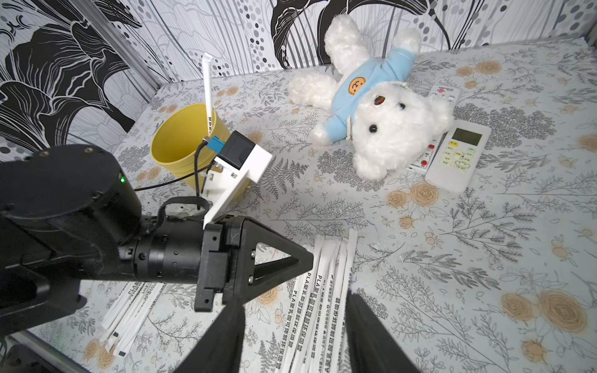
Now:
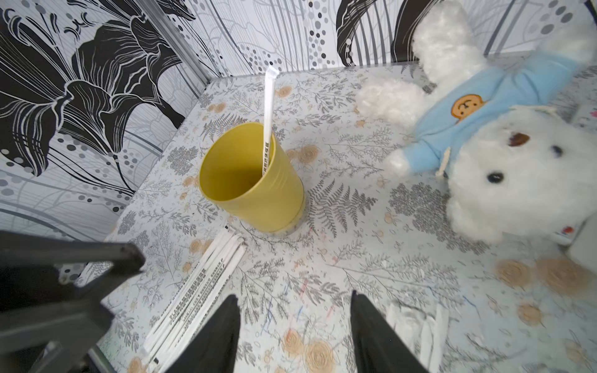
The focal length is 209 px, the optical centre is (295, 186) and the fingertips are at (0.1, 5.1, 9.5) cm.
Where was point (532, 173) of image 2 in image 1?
[390, 121]
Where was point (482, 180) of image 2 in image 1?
[366, 132]
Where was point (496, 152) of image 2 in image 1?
[369, 110]
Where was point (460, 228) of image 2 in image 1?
[361, 173]
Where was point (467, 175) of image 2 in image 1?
[359, 132]
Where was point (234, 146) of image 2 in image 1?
[183, 126]
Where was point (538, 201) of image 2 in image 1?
[395, 140]
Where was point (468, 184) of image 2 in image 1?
[360, 138]
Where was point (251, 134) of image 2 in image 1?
[197, 115]
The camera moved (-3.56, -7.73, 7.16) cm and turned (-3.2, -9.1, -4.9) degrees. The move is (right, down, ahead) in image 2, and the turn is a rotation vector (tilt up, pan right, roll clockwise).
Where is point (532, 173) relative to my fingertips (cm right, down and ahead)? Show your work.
In image 1: (390, 121)
Lens distortion: small
Corrected for the turn = (390, 121) rotated by (3.2, 9.1, 4.9) degrees = (443, 112)
Shift in x = 443 - 532 = -89 px
Pixels from centre = 443 - 295 = 148 px
Depth = (focal length * move right - pixels from centre * move ahead) / shift = (209 * (-3.56) - 148 * 7.16) / (-89) = (-744.04 - 1059.68) / (-89) = -1803.72 / (-89) = 20.3 cm
Right of the camera = (x - centre x) * depth / focal length = (532 - 295) * 20.3 / 209 = 23.0 cm
Down from the camera = (y - centre y) * depth / focal length = (173 - 186) * 20.3 / 209 = -1.3 cm
Offset = (right, down, depth) - fingertips = (23.0, -1.3, 20.3) - (0.1, 5.1, 9.5) = (22.9, -6.4, 10.8) cm
Between the fingers? no
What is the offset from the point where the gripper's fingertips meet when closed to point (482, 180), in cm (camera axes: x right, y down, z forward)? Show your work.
In image 1: (366, 132)
Lens distortion: small
Corrected for the turn = (366, 132) rotated by (3.2, 9.1, 4.9) degrees = (412, 123)
Shift in x = 412 - 482 = -70 px
Pixels from centre = 412 - 295 = 117 px
Depth = (focal length * move right - pixels from centre * move ahead) / shift = (209 * (-3.56) - 117 * 7.16) / (-70) = (-744.04 - 837.72) / (-70) = -1581.76 / (-70) = 22.6 cm
Right of the camera = (x - centre x) * depth / focal length = (482 - 295) * 22.6 / 209 = 20.2 cm
Down from the camera = (y - centre y) * depth / focal length = (180 - 186) * 22.6 / 209 = -0.6 cm
Offset = (right, down, depth) - fingertips = (20.2, -0.6, 22.6) - (0.1, 5.1, 9.5) = (20.1, -5.7, 13.1) cm
Between the fingers? no
